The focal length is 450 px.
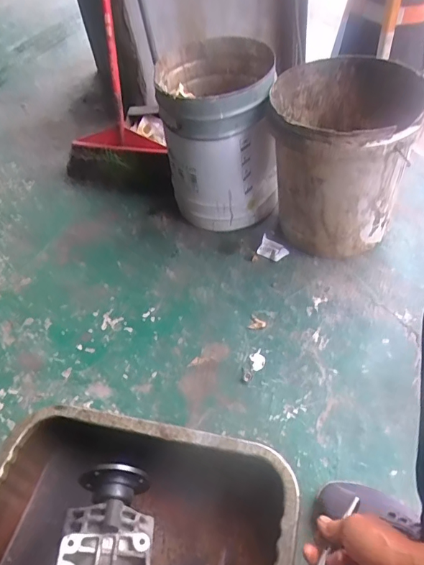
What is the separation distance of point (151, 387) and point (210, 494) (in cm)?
23.4

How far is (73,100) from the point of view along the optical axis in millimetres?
1590

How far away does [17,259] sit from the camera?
1.084 metres

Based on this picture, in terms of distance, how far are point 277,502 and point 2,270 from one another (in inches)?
31.31

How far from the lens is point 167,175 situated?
1.126 m

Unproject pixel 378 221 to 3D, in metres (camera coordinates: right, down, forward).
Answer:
(0.345, -0.128, 0.931)

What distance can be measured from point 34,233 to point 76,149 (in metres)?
0.252

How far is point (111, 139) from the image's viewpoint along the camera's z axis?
115.9 cm

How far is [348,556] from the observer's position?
0.434 meters

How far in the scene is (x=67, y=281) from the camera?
1.027m

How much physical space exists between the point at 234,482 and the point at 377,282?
20.04 inches

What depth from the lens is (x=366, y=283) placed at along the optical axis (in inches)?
36.71

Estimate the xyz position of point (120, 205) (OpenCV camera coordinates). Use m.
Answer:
(-0.240, -0.203, 1.177)

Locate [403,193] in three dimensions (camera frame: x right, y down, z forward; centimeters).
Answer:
(46.7, -21.6, 109.3)

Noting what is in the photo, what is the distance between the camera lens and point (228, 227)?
105.2 cm

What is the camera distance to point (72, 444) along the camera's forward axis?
0.701 meters

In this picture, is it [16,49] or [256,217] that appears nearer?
[256,217]

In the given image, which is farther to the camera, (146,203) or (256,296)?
(146,203)

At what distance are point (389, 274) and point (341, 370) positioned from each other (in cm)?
25.0

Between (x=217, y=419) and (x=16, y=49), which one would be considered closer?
(x=217, y=419)

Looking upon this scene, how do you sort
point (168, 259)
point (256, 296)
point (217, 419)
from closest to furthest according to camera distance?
point (217, 419) → point (256, 296) → point (168, 259)

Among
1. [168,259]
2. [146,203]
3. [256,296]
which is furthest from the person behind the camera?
[146,203]

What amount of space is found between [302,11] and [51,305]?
2.852 ft
